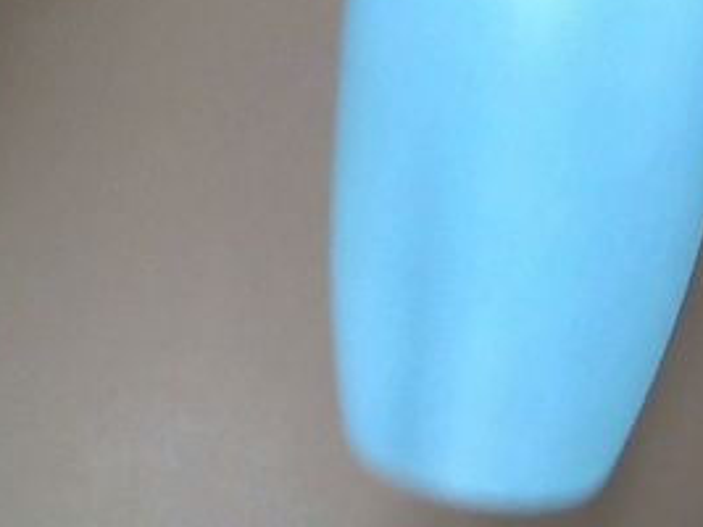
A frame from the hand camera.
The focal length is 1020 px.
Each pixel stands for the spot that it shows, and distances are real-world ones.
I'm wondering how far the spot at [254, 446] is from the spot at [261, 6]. ~25.3 centimetres
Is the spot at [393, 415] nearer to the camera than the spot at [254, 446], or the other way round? The spot at [393, 415]
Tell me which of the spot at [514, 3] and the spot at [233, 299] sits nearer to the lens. The spot at [514, 3]
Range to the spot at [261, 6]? ~60.1 centimetres
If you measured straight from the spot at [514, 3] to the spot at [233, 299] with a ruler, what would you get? ~40.0 centimetres
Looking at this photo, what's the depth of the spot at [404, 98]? ~20.0 centimetres
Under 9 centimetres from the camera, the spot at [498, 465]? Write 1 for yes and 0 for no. 0
